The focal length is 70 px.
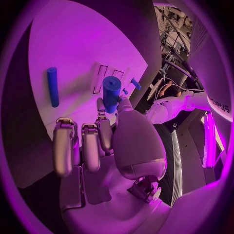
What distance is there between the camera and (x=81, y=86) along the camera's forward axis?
11.4 centimetres

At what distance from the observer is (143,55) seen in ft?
0.633

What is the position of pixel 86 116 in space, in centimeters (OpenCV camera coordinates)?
(-8.9, 0.0, 18.8)

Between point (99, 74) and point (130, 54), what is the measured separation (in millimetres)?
105

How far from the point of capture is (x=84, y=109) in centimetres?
16.3

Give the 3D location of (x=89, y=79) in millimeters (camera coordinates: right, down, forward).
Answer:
(-51, -61, 120)

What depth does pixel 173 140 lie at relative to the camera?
2277 millimetres

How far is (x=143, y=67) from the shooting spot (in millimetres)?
255

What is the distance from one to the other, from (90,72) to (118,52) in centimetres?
7.2

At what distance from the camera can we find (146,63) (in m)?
0.248

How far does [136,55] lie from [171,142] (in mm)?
3178

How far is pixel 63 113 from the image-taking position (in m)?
0.118

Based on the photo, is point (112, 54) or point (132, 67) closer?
point (112, 54)

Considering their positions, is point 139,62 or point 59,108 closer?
point 59,108

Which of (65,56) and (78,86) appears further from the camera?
(78,86)

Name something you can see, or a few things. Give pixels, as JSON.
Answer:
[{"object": "short blue peg", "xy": [110, 94]}, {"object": "longer blue rod", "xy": [52, 87]}]

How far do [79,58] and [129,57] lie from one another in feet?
0.450

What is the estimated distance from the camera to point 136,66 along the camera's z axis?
209 mm
